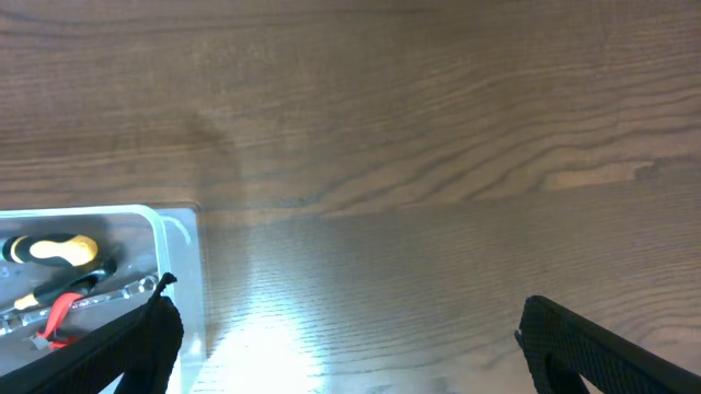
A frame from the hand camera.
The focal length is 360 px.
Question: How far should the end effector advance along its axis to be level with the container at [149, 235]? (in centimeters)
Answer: Roughly 22.7 cm.

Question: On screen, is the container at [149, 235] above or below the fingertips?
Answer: Above.

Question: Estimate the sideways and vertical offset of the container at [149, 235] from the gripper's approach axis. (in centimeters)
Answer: Left by 19.7 cm; down by 11.0 cm.

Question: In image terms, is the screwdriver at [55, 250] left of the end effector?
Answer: Yep.

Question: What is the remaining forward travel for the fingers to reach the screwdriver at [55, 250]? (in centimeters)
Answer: Roughly 19.3 cm.

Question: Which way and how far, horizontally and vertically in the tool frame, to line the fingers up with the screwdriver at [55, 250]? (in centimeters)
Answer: Left by 26.4 cm; down by 10.5 cm.

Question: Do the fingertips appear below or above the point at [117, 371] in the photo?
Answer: Above.

